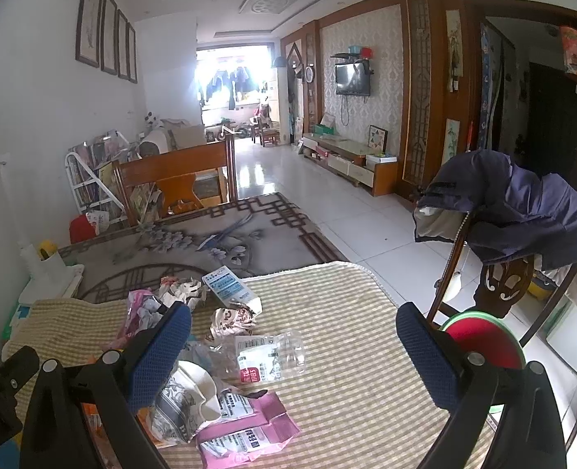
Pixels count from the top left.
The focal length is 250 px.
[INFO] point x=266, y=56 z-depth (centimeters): 455.2
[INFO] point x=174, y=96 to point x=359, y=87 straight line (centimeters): 256.8
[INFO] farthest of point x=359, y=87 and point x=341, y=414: point x=359, y=87
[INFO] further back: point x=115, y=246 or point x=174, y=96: point x=174, y=96
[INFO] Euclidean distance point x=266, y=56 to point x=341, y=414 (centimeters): 600.0
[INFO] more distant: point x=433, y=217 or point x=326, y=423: point x=433, y=217
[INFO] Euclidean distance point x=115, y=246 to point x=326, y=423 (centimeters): 68.5
